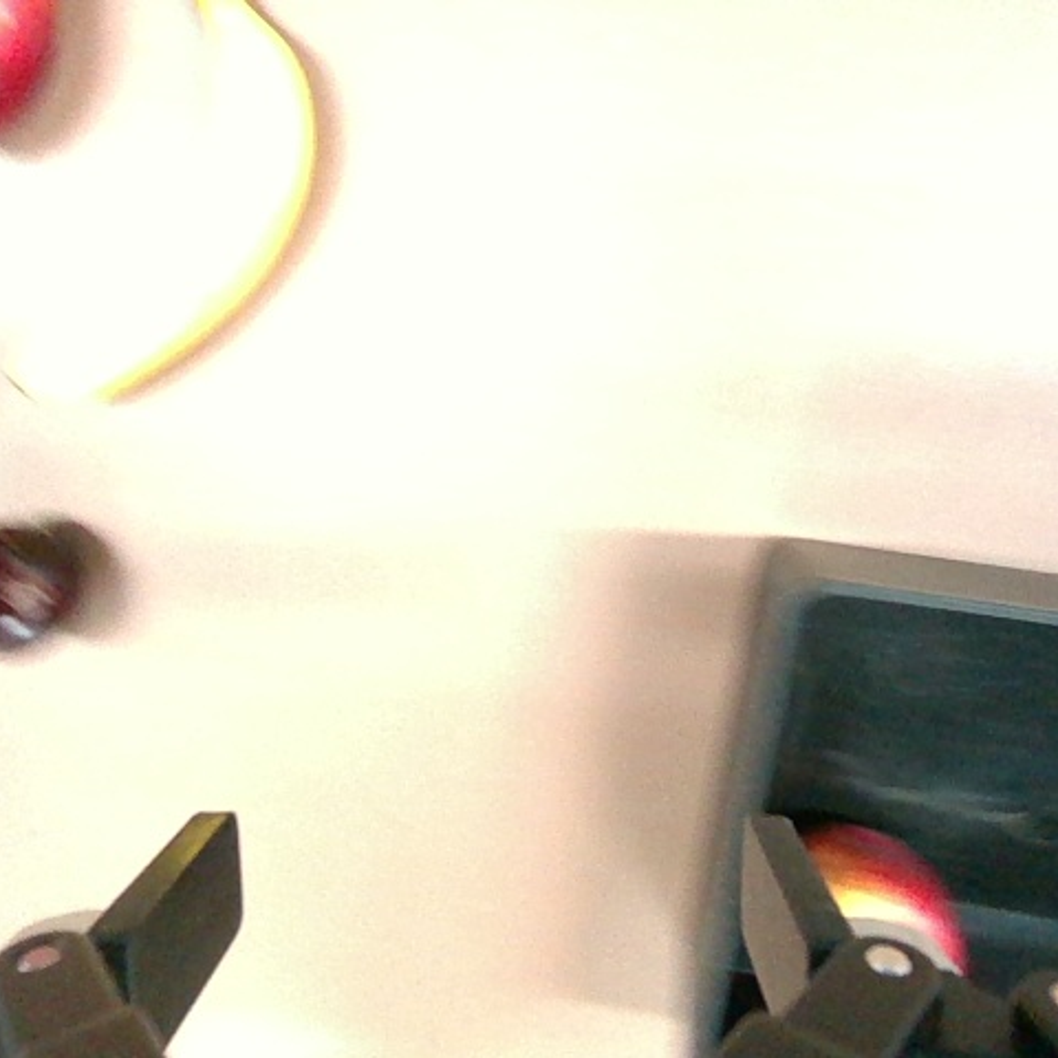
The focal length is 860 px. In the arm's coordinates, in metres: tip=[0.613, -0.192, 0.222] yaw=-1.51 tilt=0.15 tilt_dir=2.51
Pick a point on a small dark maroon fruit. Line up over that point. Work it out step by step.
Small dark maroon fruit: at (12, 583)
Where the gripper would land: (570, 574)
Offset right in the image ≈ -0.237 m
Offset up in the image ≈ 0.004 m
Image right, in the arm's axes = (cos(yaw), sin(yaw)) = (cos(-1.51), sin(-1.51)) = (0.061, -0.998)
Image up, in the arm's axes = (-sin(yaw), cos(yaw)) = (0.998, 0.061)
Move = offset right × image right + offset up × image up = -0.237 × (0.061, -0.998) + 0.004 × (0.998, 0.061) = (-0.010, 0.237) m
Goal = tip + move = (0.613, -0.192) + (-0.010, 0.237) = (0.603, 0.045) m
Length of the move = √((-0.010)² + 0.237²) = 0.237 m
Lined up before the move (within 0.02 m)? 0.237 ≥ 0.02, so no
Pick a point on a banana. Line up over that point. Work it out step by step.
Banana: at (252, 181)
Where the gripper would land: (570, 574)
Offset right in the image ≈ -0.130 m
Offset up in the image ≈ 0.169 m
Image right, in the arm's axes = (cos(yaw), sin(yaw)) = (cos(-1.51), sin(-1.51)) = (0.061, -0.998)
Image up, in the arm's axes = (-sin(yaw), cos(yaw)) = (0.998, 0.061)
Move = offset right × image right + offset up × image up = -0.130 × (0.061, -0.998) + 0.169 × (0.998, 0.061) = (0.161, 0.140) m
Goal = tip + move = (0.613, -0.192) + (0.161, 0.140) = (0.774, -0.052) m
Length of the move = √(0.161² + 0.140²) = 0.213 m
Lined up before the move (within 0.02 m)? 0.213 ≥ 0.02, so no
